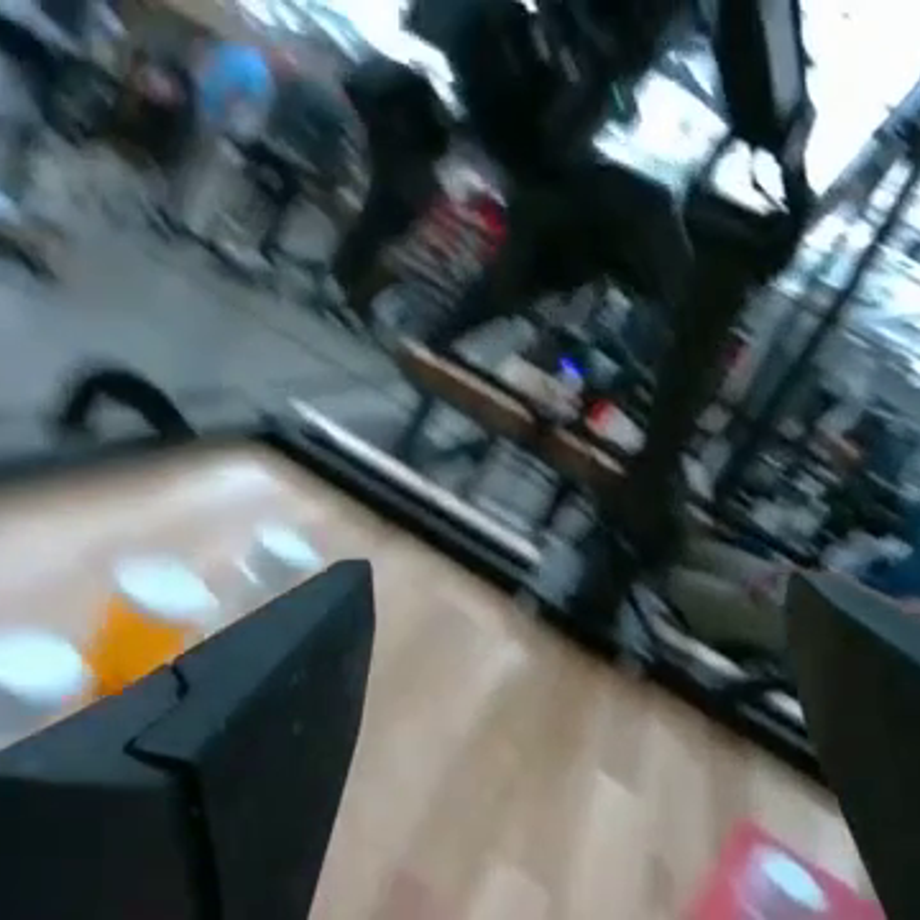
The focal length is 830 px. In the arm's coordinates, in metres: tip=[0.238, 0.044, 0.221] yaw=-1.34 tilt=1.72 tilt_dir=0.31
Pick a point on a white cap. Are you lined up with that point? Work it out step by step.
White cap: at (162, 586)
Going straight down, the gripper lands: below the picture
Error right in the picture: about -0.115 m
Error up in the picture: about 0.256 m
Picture right, in the arm's axes = (cos(yaw), sin(yaw)) = (cos(-1.34), sin(-1.34)) = (0.229, -0.973)
Picture up, in the arm's axes = (-sin(yaw), cos(yaw)) = (0.973, 0.229)
Move = error right * picture right + error up * picture up = -0.115 * (0.229, -0.973) + 0.256 * (0.973, 0.229) = (0.223, 0.171) m
New position = tip + move = (0.238, 0.044) + (0.223, 0.171) = (0.461, 0.215) m
Length of the move = sqrt(0.223^2 + 0.171^2) = 0.281 m
Lined up (within 0.02 m)? 0.281 >= 0.02, so no
